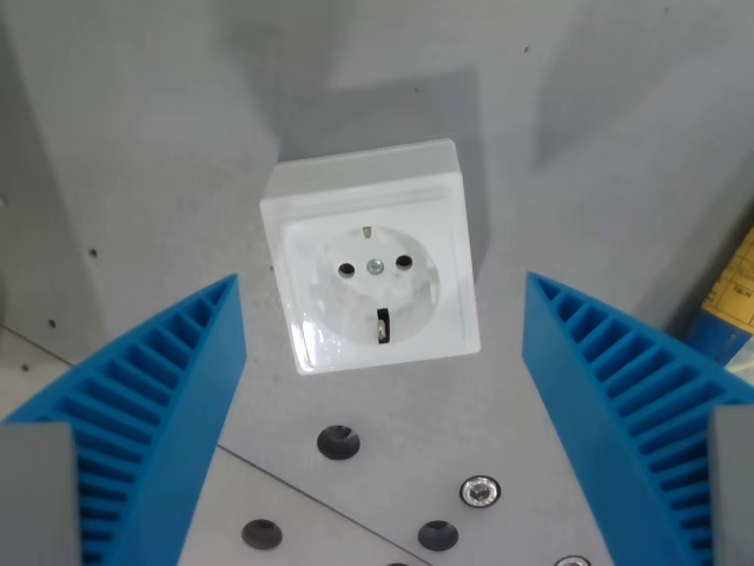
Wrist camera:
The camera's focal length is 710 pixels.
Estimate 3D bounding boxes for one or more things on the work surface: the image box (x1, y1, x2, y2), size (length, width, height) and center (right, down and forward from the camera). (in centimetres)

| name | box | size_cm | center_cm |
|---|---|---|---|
| white power socket | [260, 139, 479, 375] | [6.1, 6.0, 4.9] | [0.0, -1.1, 24.2] |

